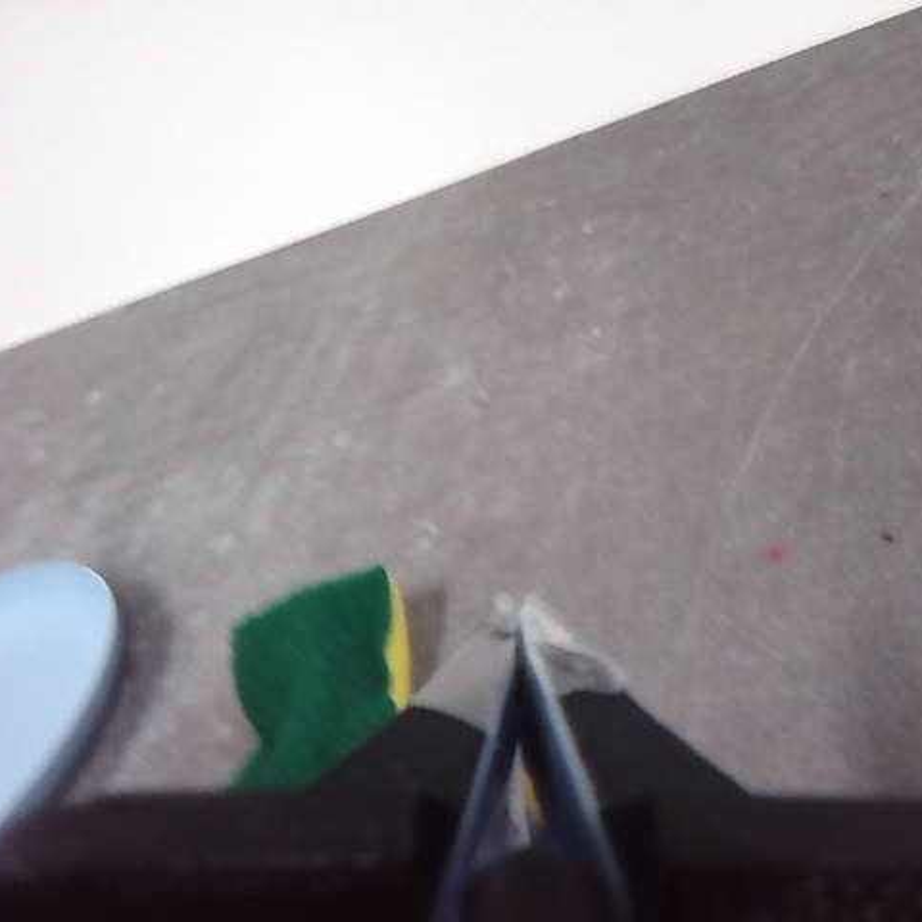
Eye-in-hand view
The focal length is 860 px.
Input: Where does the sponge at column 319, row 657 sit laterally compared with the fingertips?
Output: 73 mm to the left or so.
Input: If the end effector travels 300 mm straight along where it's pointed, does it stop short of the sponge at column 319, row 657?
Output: no
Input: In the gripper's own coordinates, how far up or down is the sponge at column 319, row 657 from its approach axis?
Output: It's 109 mm down.
